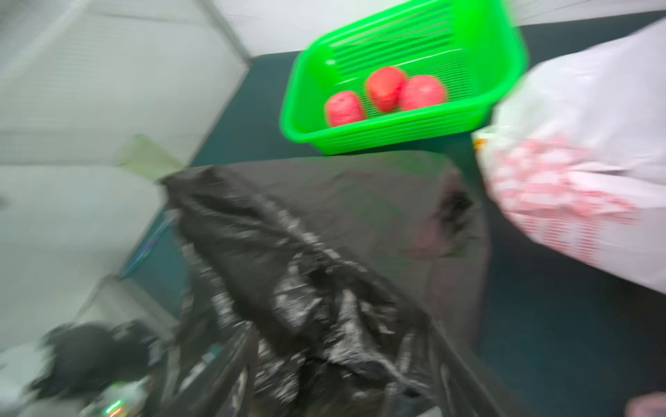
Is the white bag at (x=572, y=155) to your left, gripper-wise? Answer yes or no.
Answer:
no
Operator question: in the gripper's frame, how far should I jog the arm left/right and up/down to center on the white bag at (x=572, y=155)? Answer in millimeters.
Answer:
You'd move 250 millimeters to the right and 21 millimeters up.
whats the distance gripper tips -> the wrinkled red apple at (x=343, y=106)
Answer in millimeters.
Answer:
Close to 394 millimeters.
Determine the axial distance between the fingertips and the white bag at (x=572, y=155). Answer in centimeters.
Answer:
18.4 centimeters in the pointing direction.
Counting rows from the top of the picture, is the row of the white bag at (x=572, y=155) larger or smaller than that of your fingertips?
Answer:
The row number is smaller for the white bag at (x=572, y=155).
